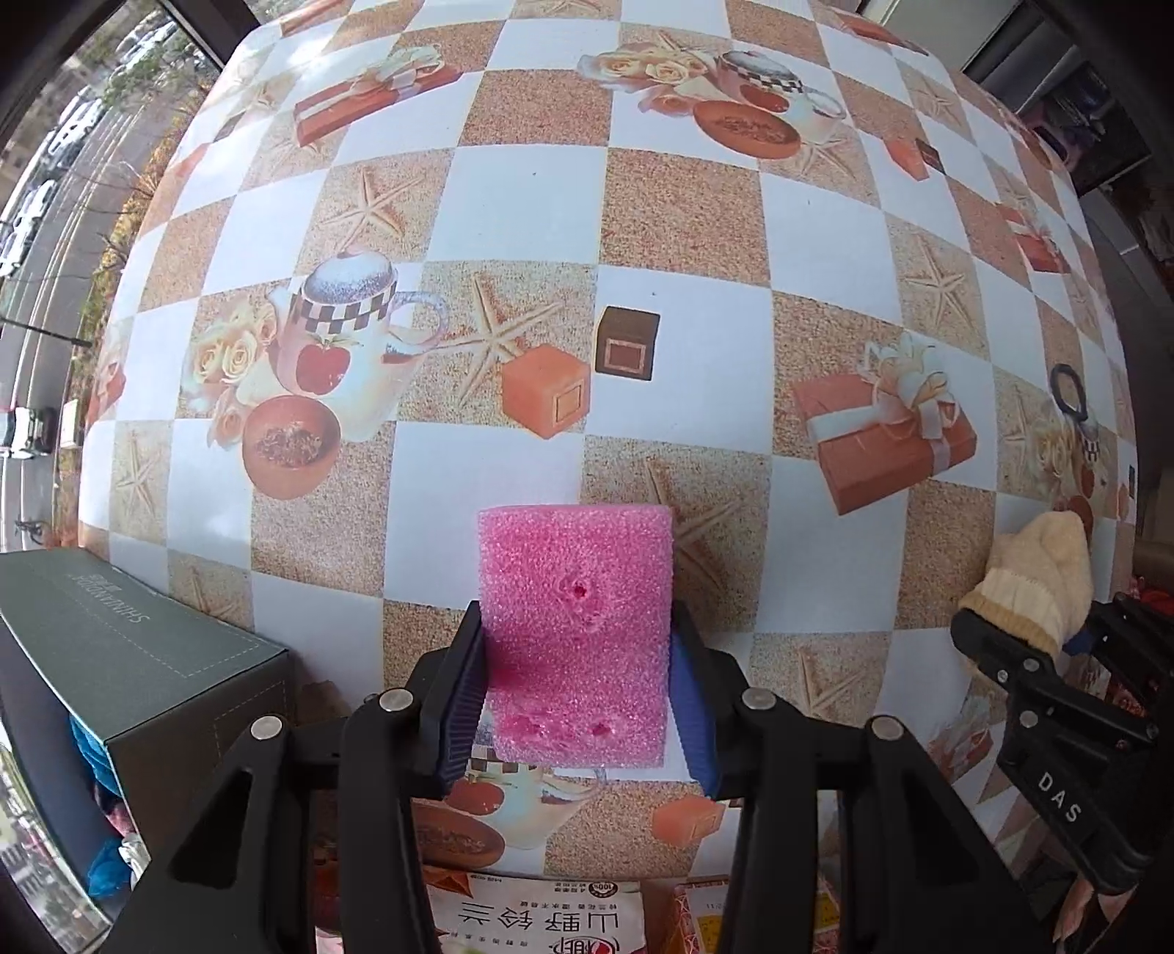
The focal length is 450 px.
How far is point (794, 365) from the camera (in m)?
0.126
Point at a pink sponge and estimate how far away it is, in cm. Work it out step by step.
Position in the image: (577, 584)
Opposite edges: (487, 636), (668, 636)
Apparent size = 668 − 487 = 181 px
True size ≈ 4.3 cm
Depth = focal length × true size ÷ apparent size = 450 × 4.3 ÷ 181 = 10.7 cm
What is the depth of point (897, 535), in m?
0.125
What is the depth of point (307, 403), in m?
0.129
